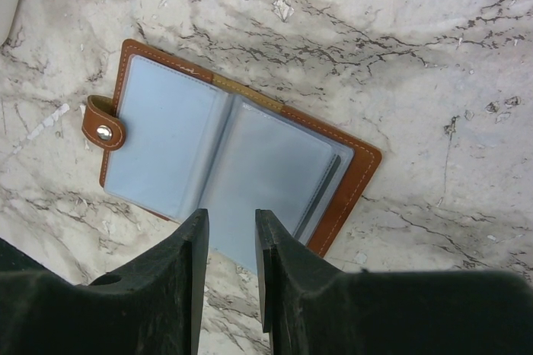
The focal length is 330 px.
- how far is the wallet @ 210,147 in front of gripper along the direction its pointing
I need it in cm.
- around 5.5 centimeters
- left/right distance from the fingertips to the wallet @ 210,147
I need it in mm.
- left: 14 millimeters
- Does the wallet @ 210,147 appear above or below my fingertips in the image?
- above
